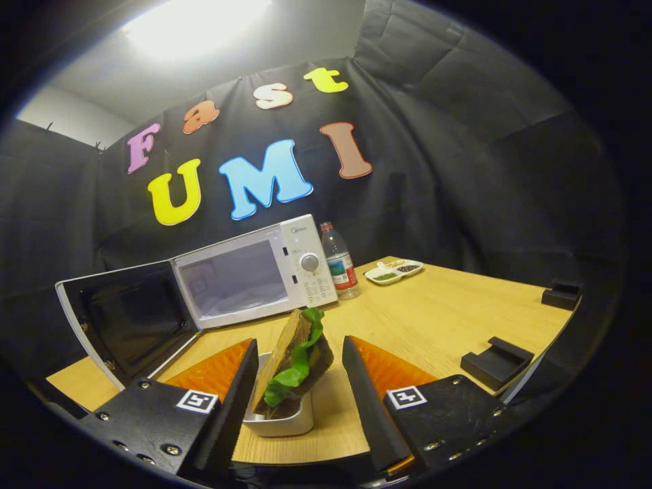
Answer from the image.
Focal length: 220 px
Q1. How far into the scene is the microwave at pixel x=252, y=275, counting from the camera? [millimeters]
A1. 536 millimeters

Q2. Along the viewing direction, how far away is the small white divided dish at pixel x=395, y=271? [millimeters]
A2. 588 millimeters

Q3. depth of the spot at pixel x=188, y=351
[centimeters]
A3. 38.9 centimeters

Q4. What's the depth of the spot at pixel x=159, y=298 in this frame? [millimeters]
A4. 391 millimeters

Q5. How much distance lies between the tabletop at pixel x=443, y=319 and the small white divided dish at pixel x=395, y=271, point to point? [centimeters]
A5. 28.3 centimeters

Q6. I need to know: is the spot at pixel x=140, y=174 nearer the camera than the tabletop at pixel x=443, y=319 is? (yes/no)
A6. no

